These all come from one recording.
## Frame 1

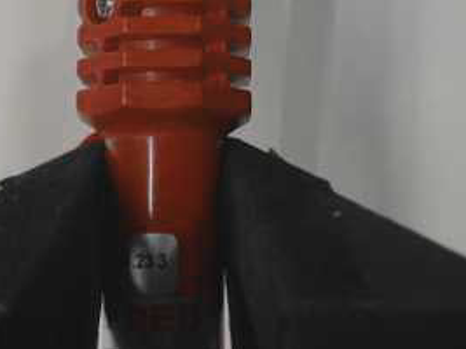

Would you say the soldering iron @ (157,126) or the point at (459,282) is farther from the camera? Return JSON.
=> {"answer": "soldering iron @ (157,126)"}
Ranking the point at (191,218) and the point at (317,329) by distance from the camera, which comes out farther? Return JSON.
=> {"answer": "point at (191,218)"}
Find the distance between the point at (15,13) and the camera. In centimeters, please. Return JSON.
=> {"answer_cm": 19.5}
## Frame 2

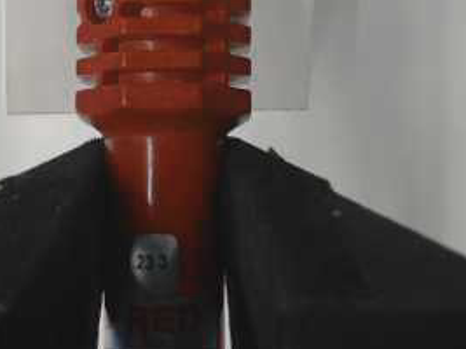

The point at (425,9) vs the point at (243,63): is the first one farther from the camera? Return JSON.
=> {"answer": true}
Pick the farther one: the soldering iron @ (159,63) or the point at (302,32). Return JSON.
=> {"answer": "point at (302,32)"}
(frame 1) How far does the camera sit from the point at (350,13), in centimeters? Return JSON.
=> {"answer_cm": 22.1}
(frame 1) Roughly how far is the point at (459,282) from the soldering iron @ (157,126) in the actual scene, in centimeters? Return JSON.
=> {"answer_cm": 6.5}
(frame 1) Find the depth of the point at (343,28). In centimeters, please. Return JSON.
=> {"answer_cm": 22.1}
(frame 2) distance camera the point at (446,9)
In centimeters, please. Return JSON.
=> {"answer_cm": 23.1}
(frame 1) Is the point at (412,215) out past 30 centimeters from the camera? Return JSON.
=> {"answer": false}
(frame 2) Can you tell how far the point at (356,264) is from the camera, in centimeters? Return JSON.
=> {"answer_cm": 9.6}
